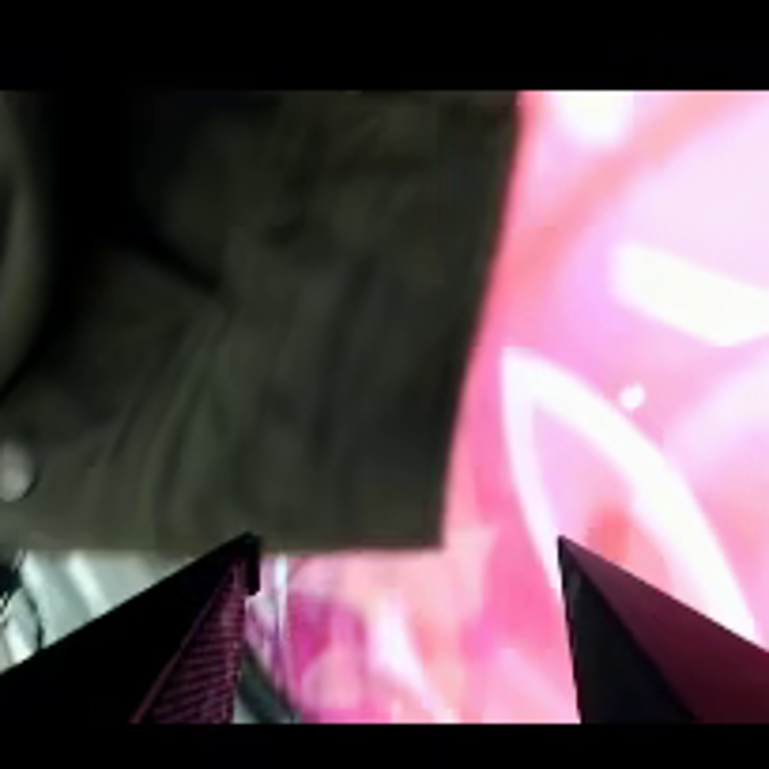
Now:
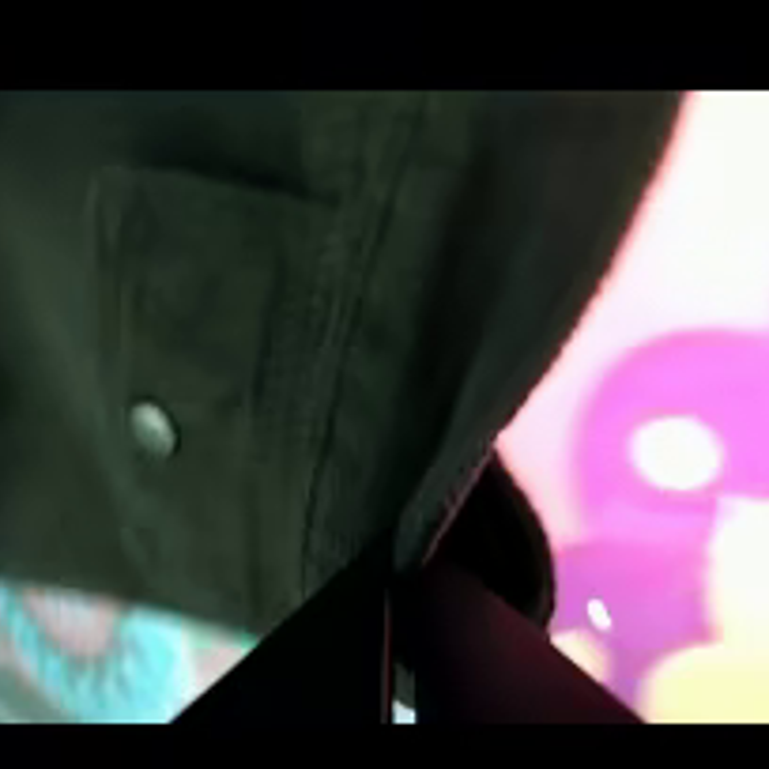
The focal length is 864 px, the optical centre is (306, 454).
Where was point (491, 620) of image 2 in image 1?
on the gripper
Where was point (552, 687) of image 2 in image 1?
on the gripper
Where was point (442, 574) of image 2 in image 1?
on the gripper
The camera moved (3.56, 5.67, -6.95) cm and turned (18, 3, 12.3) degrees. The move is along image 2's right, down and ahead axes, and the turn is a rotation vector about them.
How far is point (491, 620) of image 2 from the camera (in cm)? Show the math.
In image 1: it moves with the camera, so can't triangulate
Depth ≈ 12.5 cm
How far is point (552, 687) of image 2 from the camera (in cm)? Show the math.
In image 1: it moves with the camera, so can't triangulate
Depth ≈ 10.6 cm
